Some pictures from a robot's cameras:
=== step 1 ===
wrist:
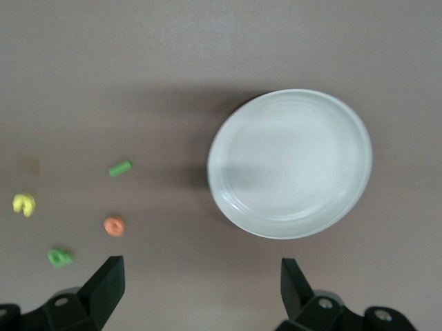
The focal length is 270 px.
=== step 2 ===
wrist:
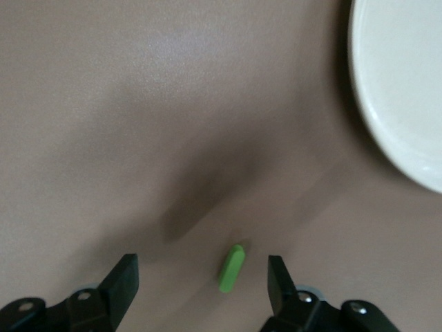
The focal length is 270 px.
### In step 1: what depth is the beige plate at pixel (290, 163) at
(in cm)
About 34.7 centimeters.

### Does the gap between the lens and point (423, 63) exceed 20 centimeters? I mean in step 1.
Yes.

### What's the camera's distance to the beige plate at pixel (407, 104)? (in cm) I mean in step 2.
About 16.9 centimeters.

